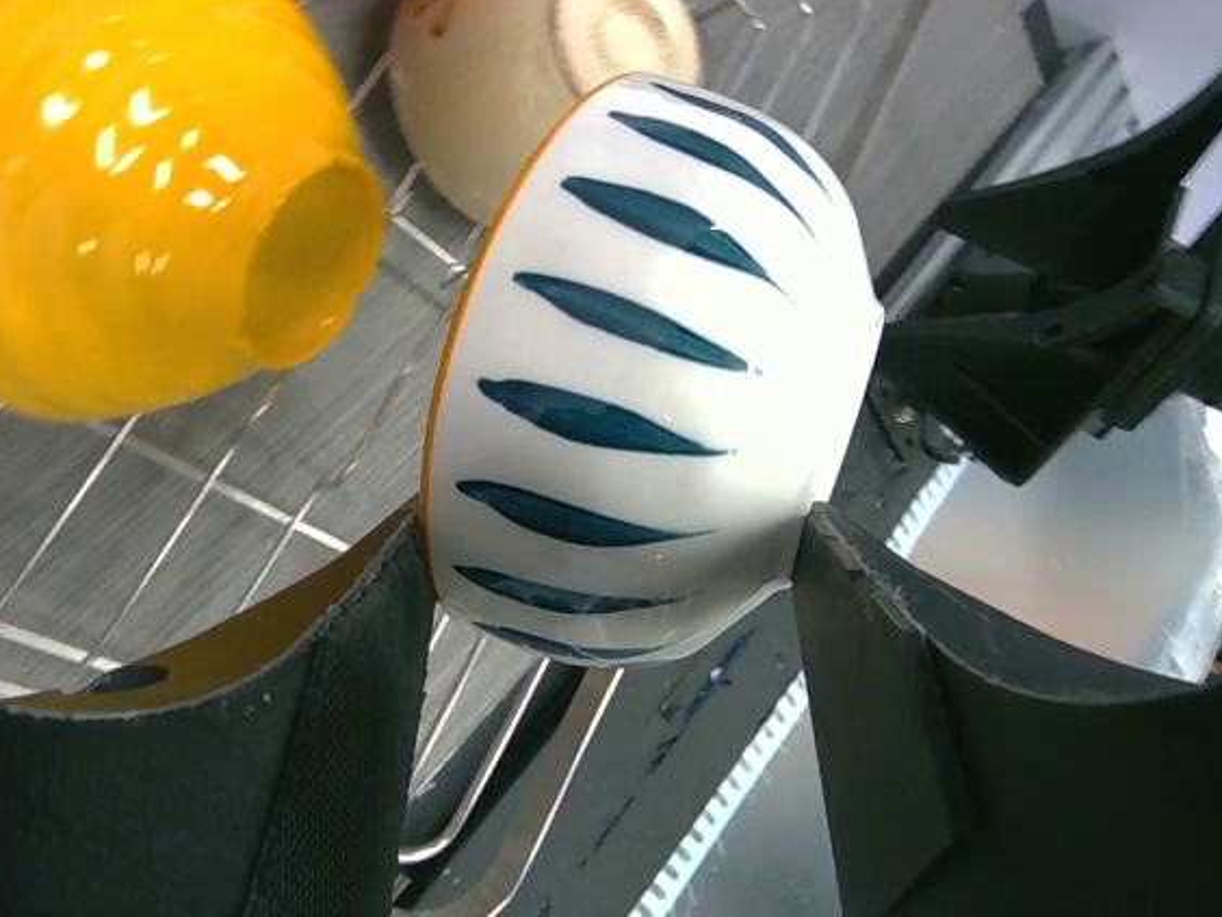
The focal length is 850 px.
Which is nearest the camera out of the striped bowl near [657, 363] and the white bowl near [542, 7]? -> Closer: the striped bowl
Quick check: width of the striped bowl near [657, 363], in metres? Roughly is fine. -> My estimate is 0.06 metres.
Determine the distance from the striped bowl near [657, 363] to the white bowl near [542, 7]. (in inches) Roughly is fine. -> It comes to 8 inches.
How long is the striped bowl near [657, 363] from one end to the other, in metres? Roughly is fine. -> Looks like 0.09 metres.
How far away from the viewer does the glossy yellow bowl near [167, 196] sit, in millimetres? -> The glossy yellow bowl near [167, 196] sits about 171 millimetres away.
